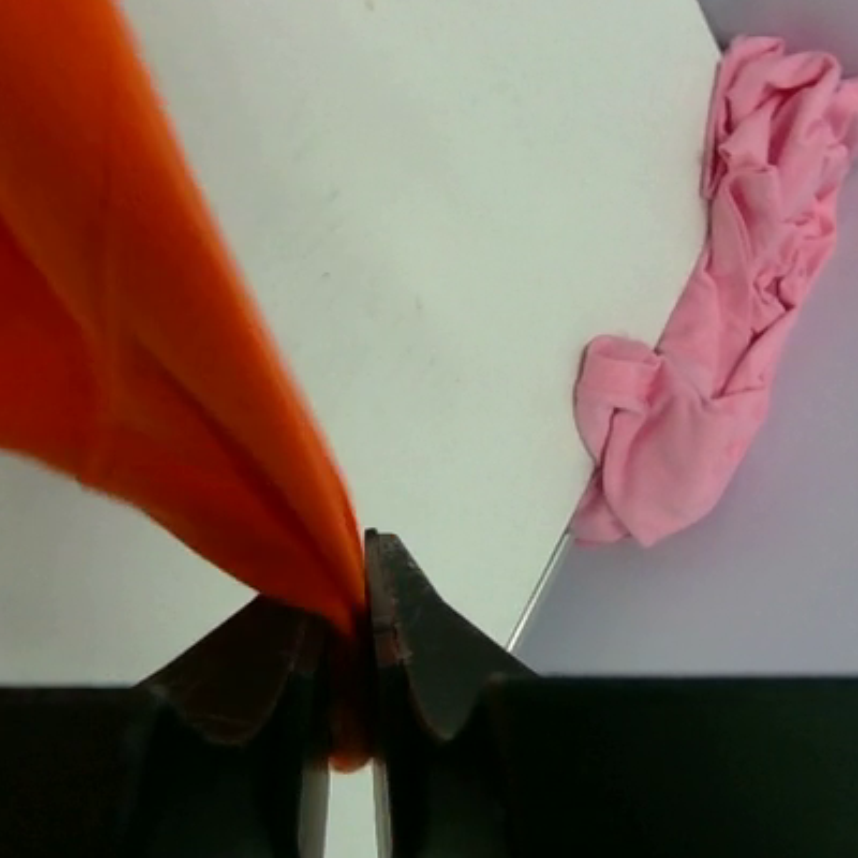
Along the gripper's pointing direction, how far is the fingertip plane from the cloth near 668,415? ~22.1cm
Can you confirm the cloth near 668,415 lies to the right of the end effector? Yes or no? Yes
